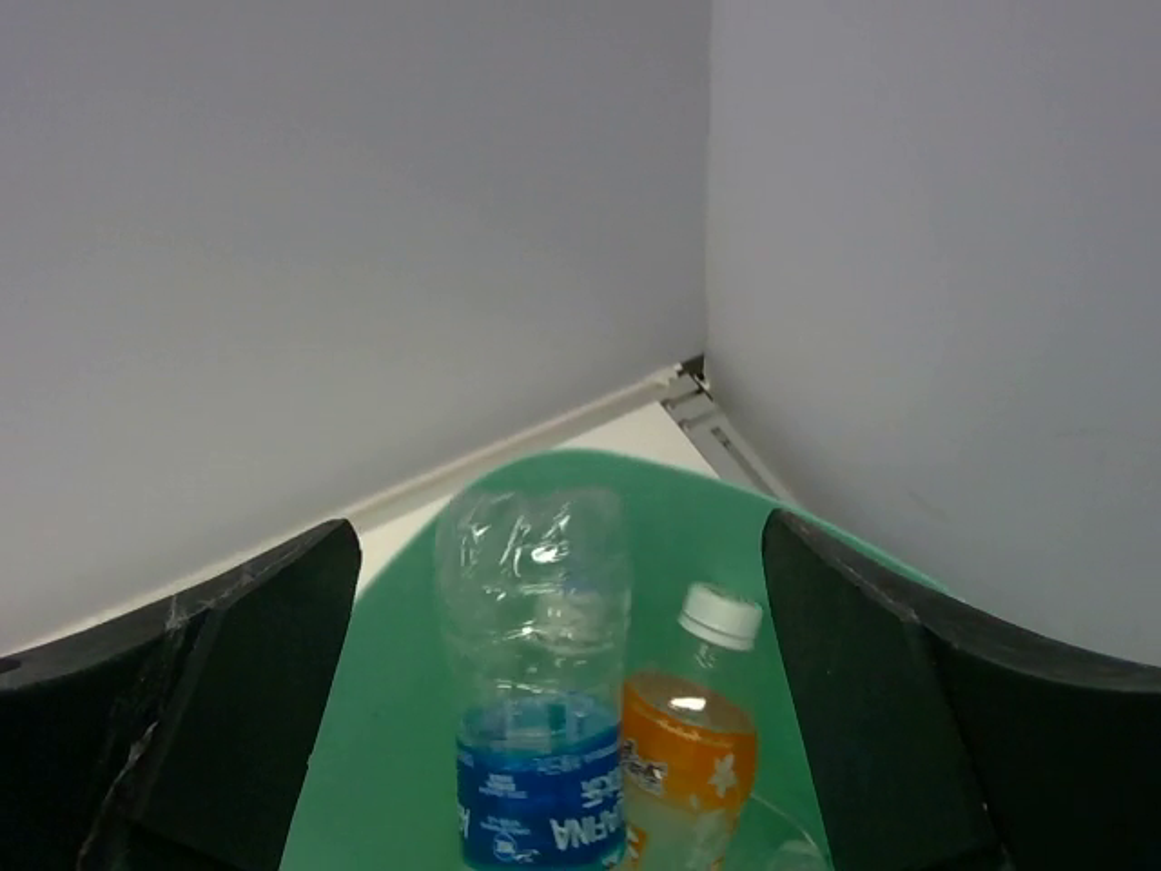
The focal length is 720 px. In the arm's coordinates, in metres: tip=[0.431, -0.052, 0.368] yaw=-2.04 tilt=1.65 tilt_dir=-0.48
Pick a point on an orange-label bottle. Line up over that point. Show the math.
Orange-label bottle: at (690, 753)
Where the gripper would land: (617, 732)
Error right in the image ~ 0.022 m
Error up in the image ~ 0.009 m, after correcting for the viewing angle (in raw pixels, the point is below the landing spot)
Image right, in the arm's axes = (cos(yaw), sin(yaw)) = (cos(-2.04), sin(-2.04)) = (-0.452, -0.892)
Image up, in the arm's axes = (-sin(yaw), cos(yaw)) = (0.892, -0.452)
Move = error right * image right + error up * image up = 0.022 * (-0.452, -0.892) + 0.009 * (0.892, -0.452) = (-0.002, -0.024) m
New position = tip + move = (0.431, -0.052) + (-0.002, -0.024) = (0.429, -0.076) m
Distance to move = sqrt((-0.002)**2 + (-0.024)**2) = 0.024 m
Lined up already (within 0.02 m)? 0.024 >= 0.02, so no
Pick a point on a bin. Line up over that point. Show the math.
Bin: at (390, 726)
Where the gripper would land: (617, 732)
Error right in the image ~ -0.082 m
Error up in the image ~ 0.013 m
Image right, in the arm's axes = (cos(yaw), sin(yaw)) = (cos(-2.04), sin(-2.04)) = (-0.452, -0.892)
Image up, in the arm's axes = (-sin(yaw), cos(yaw)) = (0.892, -0.452)
Move = error right * image right + error up * image up = -0.082 * (-0.452, -0.892) + 0.013 * (0.892, -0.452) = (0.049, 0.067) m
New position = tip + move = (0.431, -0.052) + (0.049, 0.067) = (0.480, 0.015) m
Distance to move = sqrt(0.049**2 + 0.067**2) = 0.083 m
Lined up already (within 0.02 m)? 0.083 >= 0.02, so no
